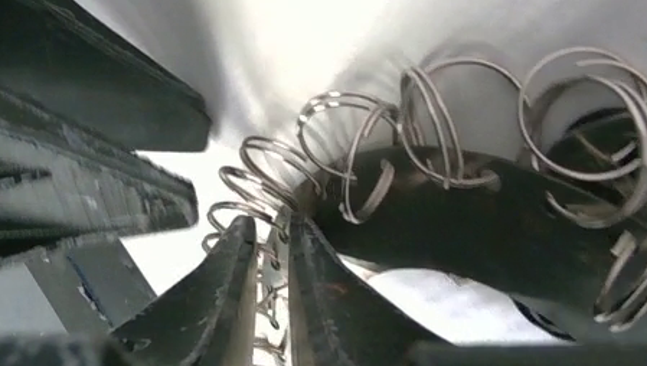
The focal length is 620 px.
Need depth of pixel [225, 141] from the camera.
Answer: about 161 millimeters
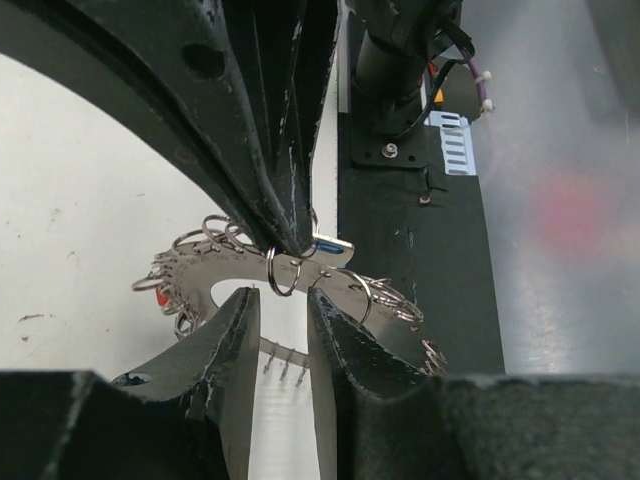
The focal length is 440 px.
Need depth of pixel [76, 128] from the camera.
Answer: about 373 millimeters
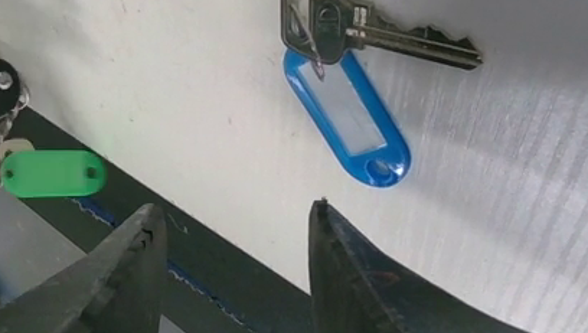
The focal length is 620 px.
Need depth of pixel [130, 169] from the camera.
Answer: about 281 millimeters
